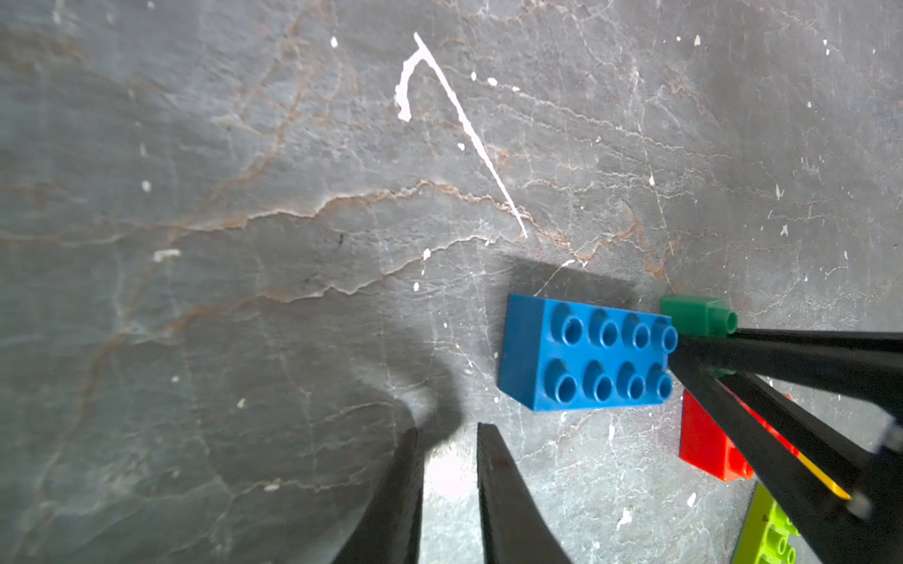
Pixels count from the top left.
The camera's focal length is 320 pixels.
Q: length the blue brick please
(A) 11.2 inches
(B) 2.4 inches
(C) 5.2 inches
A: B
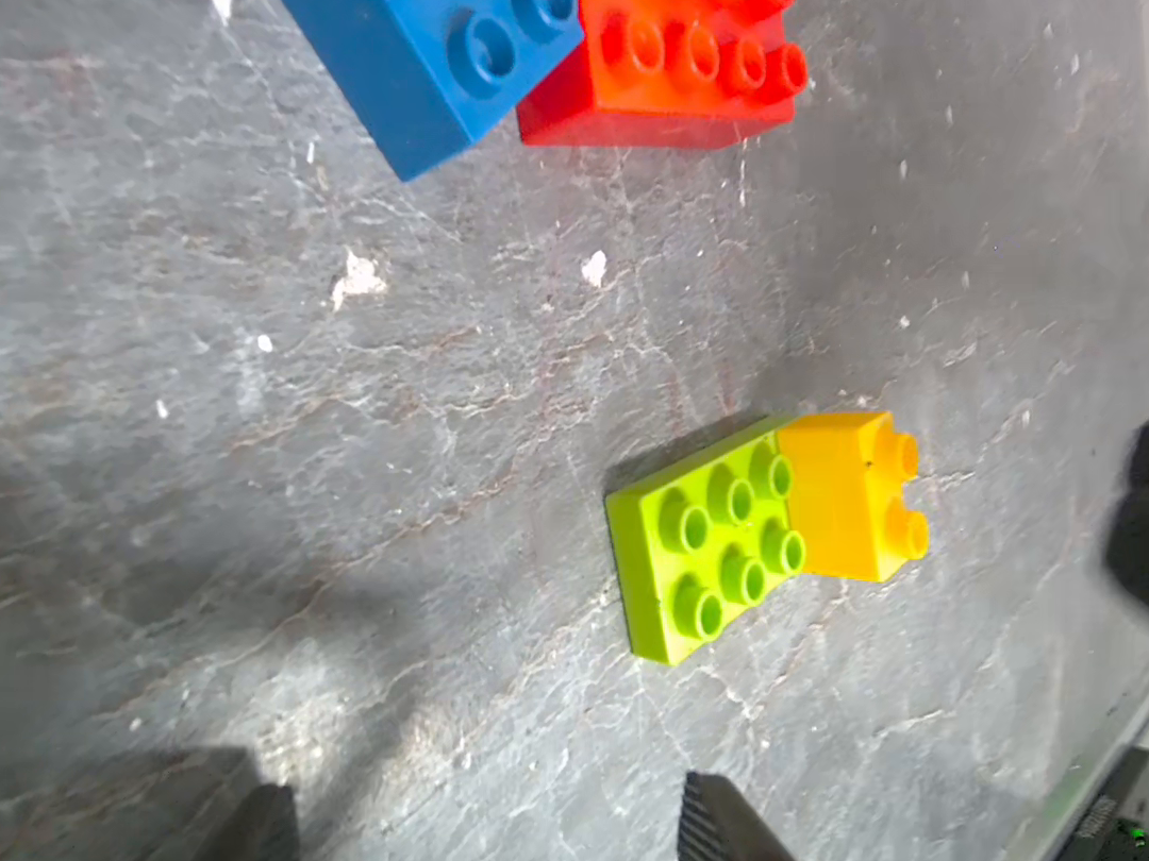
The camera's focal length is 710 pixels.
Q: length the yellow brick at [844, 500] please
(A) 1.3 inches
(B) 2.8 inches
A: A
